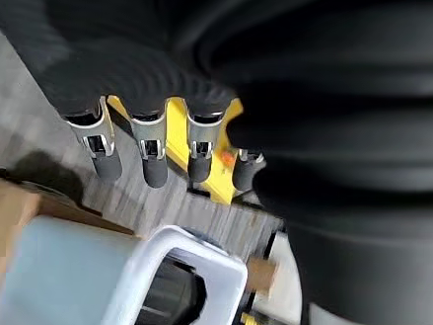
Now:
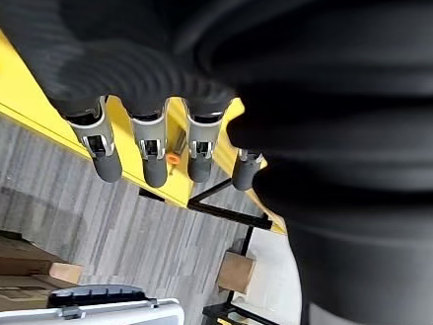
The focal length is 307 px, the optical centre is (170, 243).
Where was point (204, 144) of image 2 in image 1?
on the gripper
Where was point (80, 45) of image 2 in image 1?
on the gripper
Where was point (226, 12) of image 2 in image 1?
on the gripper
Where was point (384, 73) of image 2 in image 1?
on the gripper
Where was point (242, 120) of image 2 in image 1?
on the gripper
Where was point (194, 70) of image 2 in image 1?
on the gripper
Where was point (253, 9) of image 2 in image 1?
on the gripper
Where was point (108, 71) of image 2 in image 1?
on the gripper
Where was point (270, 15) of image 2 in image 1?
on the gripper
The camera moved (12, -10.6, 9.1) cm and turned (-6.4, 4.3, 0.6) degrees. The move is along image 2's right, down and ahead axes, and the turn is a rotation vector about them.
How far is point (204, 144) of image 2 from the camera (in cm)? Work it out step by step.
Same point in image 1: it moves with the camera, so can't triangulate
Depth by eye ~ 16.1 cm
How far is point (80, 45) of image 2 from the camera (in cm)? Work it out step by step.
Same point in image 1: it moves with the camera, so can't triangulate
Depth by eye ~ 7.2 cm
